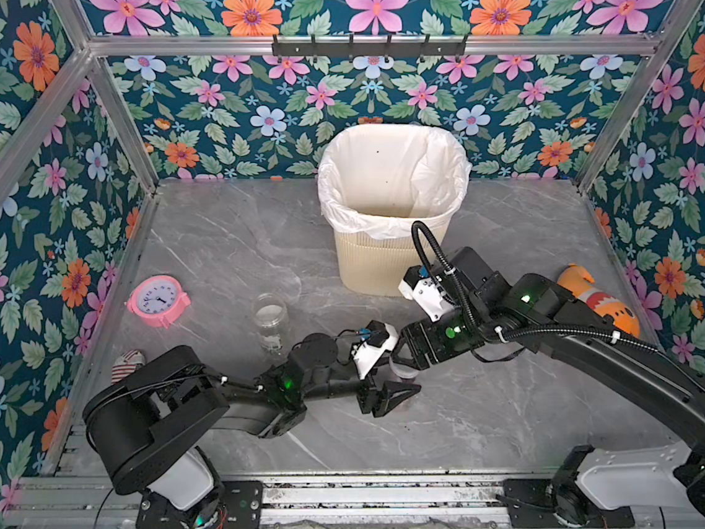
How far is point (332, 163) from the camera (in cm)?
84.4
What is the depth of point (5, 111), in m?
0.75
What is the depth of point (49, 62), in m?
0.86
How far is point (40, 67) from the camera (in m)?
0.83
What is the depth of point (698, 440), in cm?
42.5
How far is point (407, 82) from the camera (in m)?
1.04
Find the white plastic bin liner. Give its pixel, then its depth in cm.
(389, 181), 98.4 cm
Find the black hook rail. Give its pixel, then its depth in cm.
(279, 48), 93.0 cm
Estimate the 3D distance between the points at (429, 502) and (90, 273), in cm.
82.4
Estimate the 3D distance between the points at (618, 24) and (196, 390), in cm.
103.6
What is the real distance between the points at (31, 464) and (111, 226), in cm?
50.7
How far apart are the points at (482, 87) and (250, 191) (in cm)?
63.5
